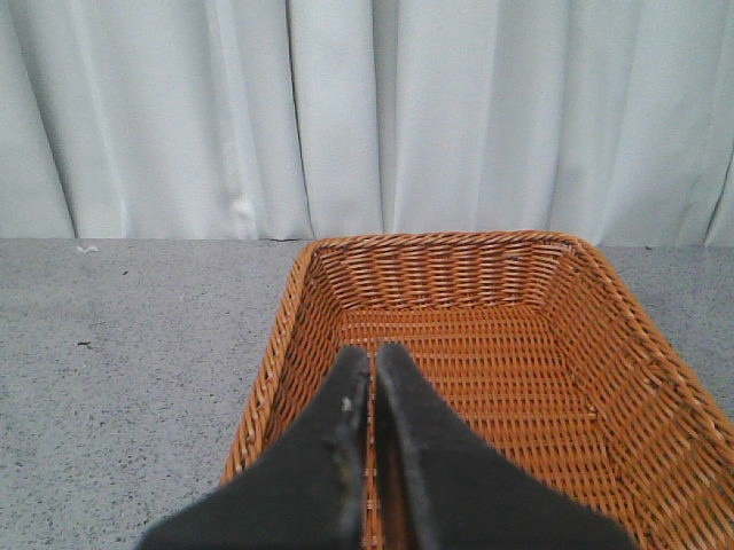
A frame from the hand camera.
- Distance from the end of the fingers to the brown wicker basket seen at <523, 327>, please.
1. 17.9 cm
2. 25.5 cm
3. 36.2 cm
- 3
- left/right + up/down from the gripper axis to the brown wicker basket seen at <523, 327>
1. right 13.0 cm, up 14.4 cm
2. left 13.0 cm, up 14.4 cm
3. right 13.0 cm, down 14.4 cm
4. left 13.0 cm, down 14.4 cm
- 3
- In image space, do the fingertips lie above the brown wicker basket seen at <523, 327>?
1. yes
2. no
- 2
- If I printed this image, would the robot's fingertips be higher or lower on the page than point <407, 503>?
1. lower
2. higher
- 2
